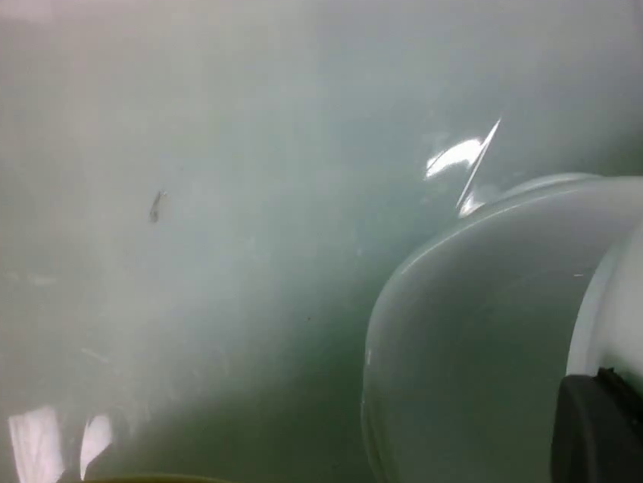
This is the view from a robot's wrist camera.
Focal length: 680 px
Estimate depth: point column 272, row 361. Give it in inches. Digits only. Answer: 11.5
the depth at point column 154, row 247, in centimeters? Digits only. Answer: 30.1
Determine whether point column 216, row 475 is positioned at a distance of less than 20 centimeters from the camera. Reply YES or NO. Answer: NO
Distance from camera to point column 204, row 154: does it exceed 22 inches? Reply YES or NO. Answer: NO
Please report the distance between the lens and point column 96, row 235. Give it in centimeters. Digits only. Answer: 30.2
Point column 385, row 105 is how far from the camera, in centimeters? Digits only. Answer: 30.5
